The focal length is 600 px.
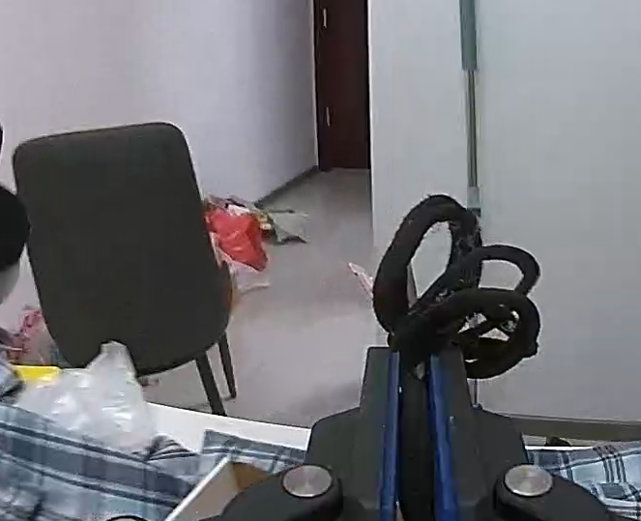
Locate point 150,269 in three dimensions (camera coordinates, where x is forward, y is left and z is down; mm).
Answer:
(1129, 333, 20)

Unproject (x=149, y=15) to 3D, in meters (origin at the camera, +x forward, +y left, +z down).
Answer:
(2.400, 0.785, -1.055)

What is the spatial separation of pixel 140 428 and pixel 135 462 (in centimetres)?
8.3

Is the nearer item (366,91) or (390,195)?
(390,195)

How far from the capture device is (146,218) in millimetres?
1082

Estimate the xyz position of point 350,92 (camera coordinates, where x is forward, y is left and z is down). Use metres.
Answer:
(4.063, -0.198, -1.179)

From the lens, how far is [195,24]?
2.74 meters

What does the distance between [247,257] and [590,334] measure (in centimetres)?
158.6

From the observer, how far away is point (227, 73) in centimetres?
308.7

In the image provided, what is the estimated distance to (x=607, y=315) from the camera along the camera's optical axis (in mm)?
1301

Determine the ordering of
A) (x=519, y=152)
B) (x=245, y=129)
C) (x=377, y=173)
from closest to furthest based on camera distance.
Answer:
(x=519, y=152) → (x=377, y=173) → (x=245, y=129)

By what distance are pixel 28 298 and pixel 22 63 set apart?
81.8 centimetres

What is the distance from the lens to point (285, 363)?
6.660 feet

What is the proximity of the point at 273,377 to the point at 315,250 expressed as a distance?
111.2 centimetres

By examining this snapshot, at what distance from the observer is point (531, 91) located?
1.20 meters

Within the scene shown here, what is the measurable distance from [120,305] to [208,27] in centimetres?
213.5

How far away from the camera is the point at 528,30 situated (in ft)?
3.77

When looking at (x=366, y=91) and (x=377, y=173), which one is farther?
(x=366, y=91)

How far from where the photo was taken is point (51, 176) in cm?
99.6

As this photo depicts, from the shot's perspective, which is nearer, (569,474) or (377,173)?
(569,474)

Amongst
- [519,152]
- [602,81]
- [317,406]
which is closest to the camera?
[602,81]

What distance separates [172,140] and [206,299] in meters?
0.36

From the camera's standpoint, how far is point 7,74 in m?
1.75
